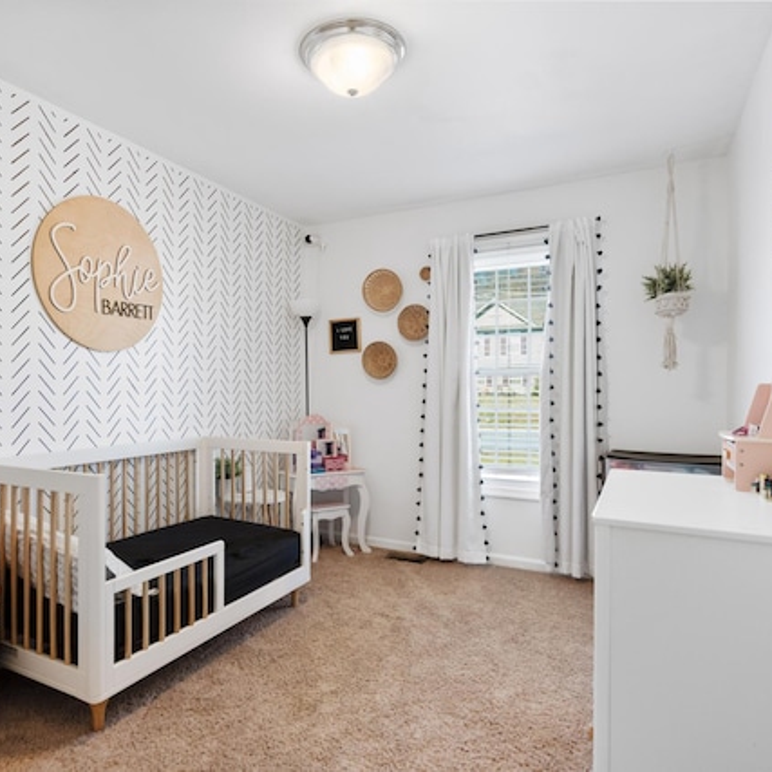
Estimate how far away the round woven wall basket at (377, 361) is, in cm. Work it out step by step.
Endpoints: (379, 340), (379, 381)
Physical span ~ 29.2 cm
Span in the image = 381 - 340 = 41 px
Focal length ~ 530 px
Depth = focal length * physical span / span in the image = 530 * 29.2 / 41 = 377.5 cm
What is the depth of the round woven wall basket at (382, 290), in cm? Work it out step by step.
Endpoints: (383, 268), (383, 313)
Physical span ~ 32.3 cm
Span in the image = 313 - 268 = 45 px
Depth = focal length * physical span / span in the image = 530 * 32.3 / 45 = 380.4 cm
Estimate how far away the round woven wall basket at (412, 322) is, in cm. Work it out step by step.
Endpoints: (413, 303), (413, 341)
Physical span ~ 26.5 cm
Span in the image = 341 - 303 = 38 px
Depth = focal length * physical span / span in the image = 530 * 26.5 / 38 = 369.6 cm
